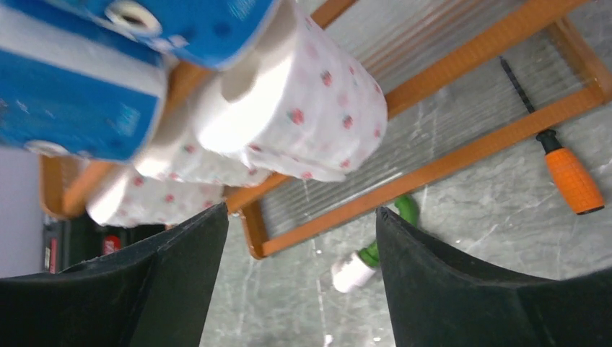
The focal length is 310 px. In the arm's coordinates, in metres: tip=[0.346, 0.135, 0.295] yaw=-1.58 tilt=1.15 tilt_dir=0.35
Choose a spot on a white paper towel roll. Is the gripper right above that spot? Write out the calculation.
White paper towel roll: at (291, 108)
Going straight down, the gripper lands at: (456, 216)
Gap right in the image ≈ -0.023 m
Gap up in the image ≈ 0.062 m
Image right, in the arm's axes = (cos(yaw), sin(yaw)) = (cos(-1.58), sin(-1.58)) = (-0.009, -1.000)
Image up, in the arm's axes = (-sin(yaw), cos(yaw)) = (1.000, -0.009)
Move = gap right × image right + gap up × image up = -0.023 × (-0.009, -1.000) + 0.062 × (1.000, -0.009) = (0.062, 0.022) m
New position = tip + move = (0.346, 0.135) + (0.062, 0.022) = (0.408, 0.157) m
Length of the move = √(0.062² + 0.022²) = 0.066 m
Lined up (within 0.02 m)? 0.066 ≥ 0.02, so no
